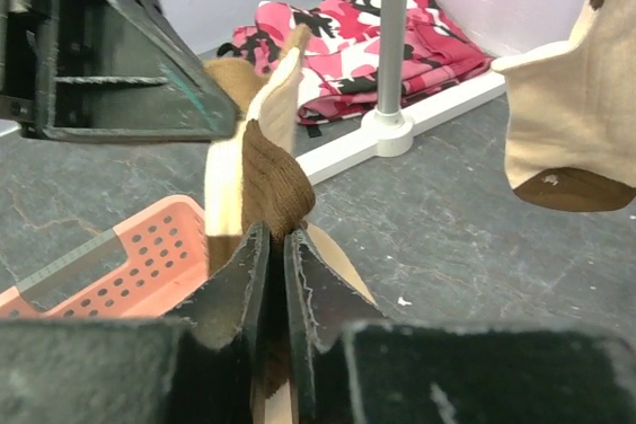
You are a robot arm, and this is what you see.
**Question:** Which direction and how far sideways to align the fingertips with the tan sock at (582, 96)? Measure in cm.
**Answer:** Right: 14.9 centimeters.

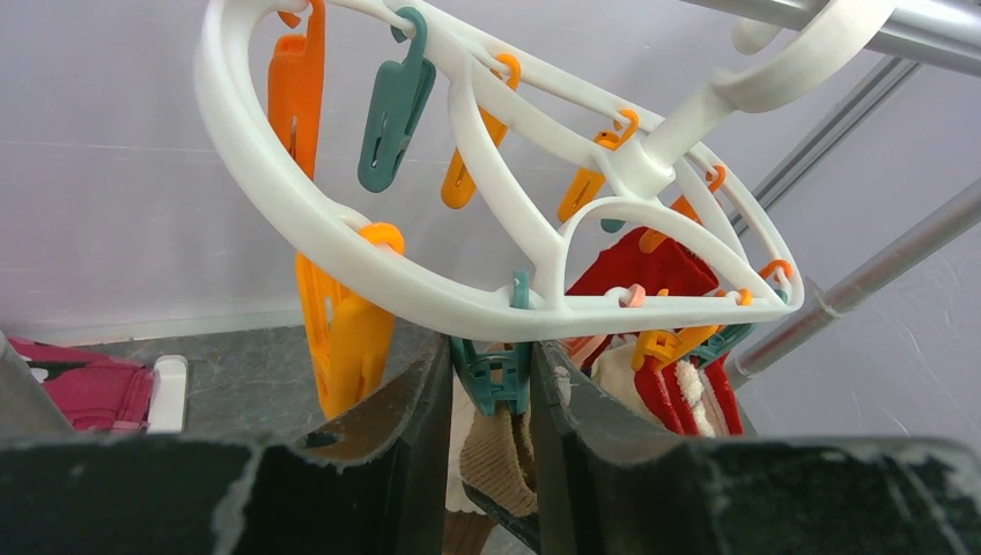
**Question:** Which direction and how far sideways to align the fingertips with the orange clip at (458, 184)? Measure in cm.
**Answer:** Left: 1.5 centimeters.

